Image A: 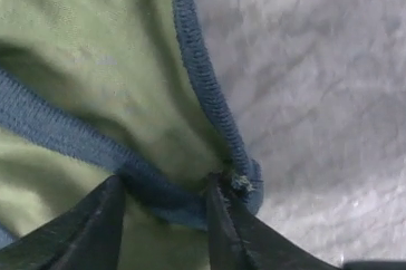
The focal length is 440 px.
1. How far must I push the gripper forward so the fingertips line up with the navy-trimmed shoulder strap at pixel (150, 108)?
Around 11 millimetres
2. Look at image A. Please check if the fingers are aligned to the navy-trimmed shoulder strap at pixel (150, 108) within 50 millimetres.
Yep
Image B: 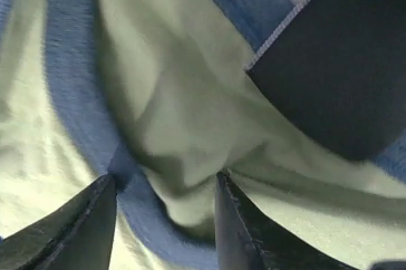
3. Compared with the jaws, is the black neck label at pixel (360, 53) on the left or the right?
Right
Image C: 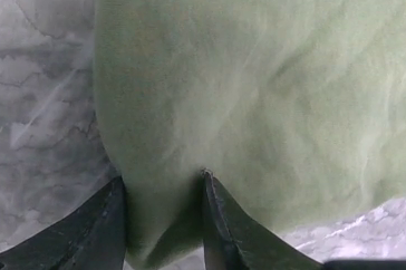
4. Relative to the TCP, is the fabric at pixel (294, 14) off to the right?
Yep
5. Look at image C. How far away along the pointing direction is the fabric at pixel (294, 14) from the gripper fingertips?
Around 43 millimetres
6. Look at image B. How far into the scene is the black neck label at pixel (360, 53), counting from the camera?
Around 105 millimetres
